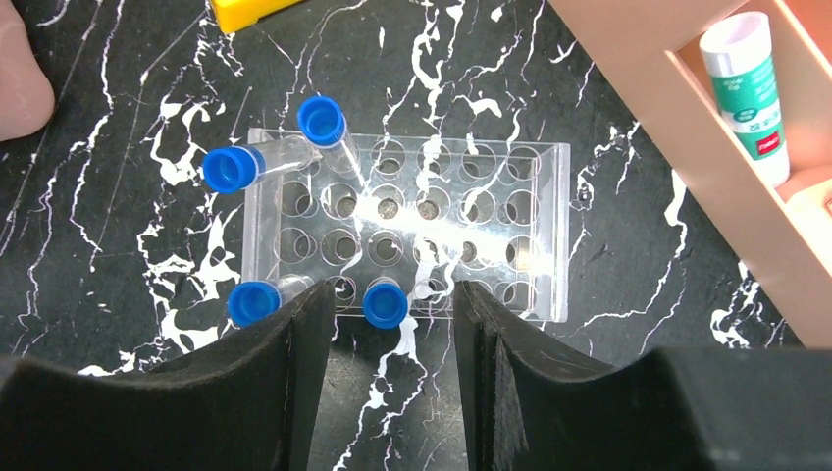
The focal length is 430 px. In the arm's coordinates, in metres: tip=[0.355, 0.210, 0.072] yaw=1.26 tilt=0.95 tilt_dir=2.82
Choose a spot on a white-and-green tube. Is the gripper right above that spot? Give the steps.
White-and-green tube: at (751, 93)
Spot straight below the gripper: (393, 288)
Gap right in the image ≈ 0.135 m
Gap up in the image ≈ 0.072 m
Image right, in the arm's axes = (cos(yaw), sin(yaw)) = (cos(1.26), sin(1.26)) = (0.306, 0.952)
Image up, in the arm's axes = (-sin(yaw), cos(yaw)) = (-0.952, 0.306)
Move = gap right * image right + gap up * image up = 0.135 * (0.306, 0.952) + 0.072 * (-0.952, 0.306) = (-0.027, 0.151) m
Target = tip + move = (0.355, 0.210) + (-0.027, 0.151) = (0.328, 0.361) m
Distance to move = sqrt((-0.027)^2 + 0.151^2) = 0.153 m
Lined up (within 0.02 m)? 0.153 >= 0.02, so no
